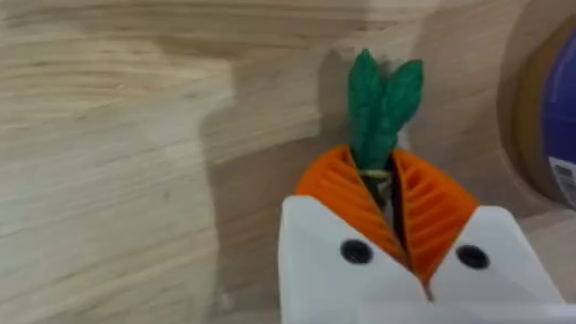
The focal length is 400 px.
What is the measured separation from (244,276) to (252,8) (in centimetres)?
13.4

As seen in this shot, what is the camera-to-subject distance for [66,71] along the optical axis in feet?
0.58

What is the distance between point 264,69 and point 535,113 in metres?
0.14

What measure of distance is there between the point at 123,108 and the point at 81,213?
5.3 cm

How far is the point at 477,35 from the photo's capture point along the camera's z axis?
0.22m

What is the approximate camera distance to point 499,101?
0.754 ft

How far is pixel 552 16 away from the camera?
23.1cm

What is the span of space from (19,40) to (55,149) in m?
0.05

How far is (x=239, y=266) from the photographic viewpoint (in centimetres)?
20.8

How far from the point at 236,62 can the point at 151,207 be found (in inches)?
3.21

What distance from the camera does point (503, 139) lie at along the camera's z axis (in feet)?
0.76

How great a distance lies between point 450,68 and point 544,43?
2.05 inches

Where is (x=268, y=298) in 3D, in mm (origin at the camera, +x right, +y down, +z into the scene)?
(-10, 72, 213)

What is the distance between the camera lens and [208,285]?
0.21 m

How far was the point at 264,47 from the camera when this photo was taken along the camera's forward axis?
0.648 ft

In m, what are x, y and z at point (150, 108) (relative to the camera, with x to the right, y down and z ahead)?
(-0.065, -0.025, 0.189)

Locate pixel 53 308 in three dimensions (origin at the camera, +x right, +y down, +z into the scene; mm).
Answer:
(-113, 71, 190)

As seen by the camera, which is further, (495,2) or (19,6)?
(495,2)

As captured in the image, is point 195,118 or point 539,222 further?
point 539,222

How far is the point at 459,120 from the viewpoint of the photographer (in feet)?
0.74

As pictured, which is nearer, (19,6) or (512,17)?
(19,6)
